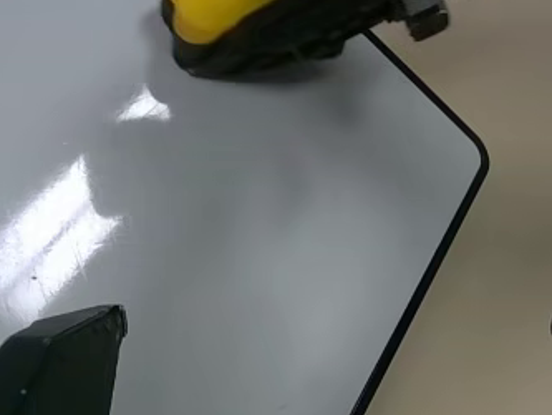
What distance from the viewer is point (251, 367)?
0.20 m

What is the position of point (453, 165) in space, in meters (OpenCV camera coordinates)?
(0.074, -0.017, 0.273)

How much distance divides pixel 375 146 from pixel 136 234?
10.5 centimetres

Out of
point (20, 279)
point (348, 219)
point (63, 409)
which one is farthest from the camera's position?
point (348, 219)

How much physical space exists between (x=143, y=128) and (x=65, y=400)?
0.484 feet

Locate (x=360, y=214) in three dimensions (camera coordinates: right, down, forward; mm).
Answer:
(31, 3, 241)

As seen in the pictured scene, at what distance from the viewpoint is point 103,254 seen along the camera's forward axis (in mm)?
190

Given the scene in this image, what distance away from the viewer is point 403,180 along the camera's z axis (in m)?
0.26

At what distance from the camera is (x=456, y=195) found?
26.7 centimetres

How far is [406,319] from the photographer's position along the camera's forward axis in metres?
0.23

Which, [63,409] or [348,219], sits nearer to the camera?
[63,409]

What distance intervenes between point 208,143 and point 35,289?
0.08 m

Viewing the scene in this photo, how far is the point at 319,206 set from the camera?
0.767 ft

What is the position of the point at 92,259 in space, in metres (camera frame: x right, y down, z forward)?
(-0.053, 0.015, 0.188)

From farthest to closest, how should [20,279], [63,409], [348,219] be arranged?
[348,219] > [20,279] > [63,409]

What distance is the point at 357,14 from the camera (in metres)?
0.21

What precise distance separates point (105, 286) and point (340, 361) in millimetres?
80

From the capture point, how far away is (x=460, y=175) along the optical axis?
0.895 feet

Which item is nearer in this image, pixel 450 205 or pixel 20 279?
pixel 20 279

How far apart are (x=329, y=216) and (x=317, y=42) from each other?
6.0 cm

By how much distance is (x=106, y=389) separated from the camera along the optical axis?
96 millimetres
